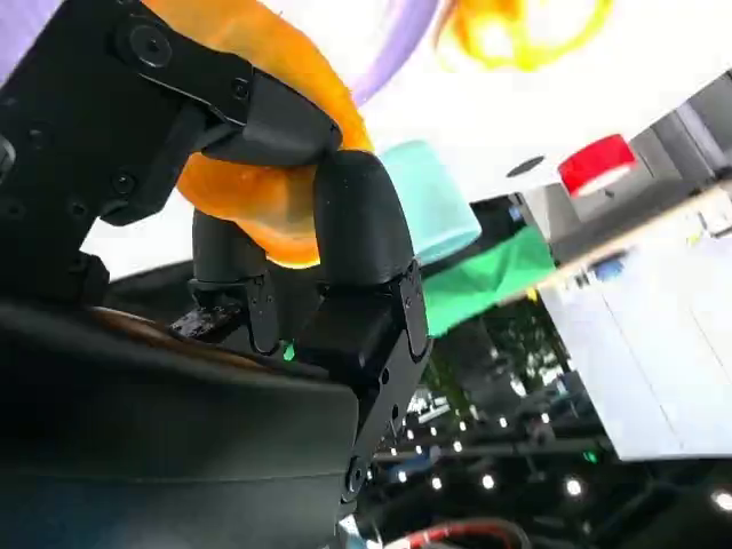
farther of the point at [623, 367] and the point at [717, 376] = point at [623, 367]
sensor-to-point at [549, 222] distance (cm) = 202
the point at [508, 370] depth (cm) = 231
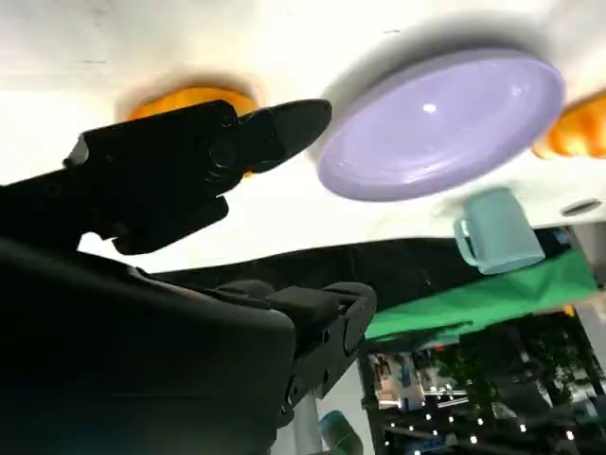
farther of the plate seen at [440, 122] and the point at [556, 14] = plate seen at [440, 122]
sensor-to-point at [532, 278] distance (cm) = 104
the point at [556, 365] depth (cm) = 397
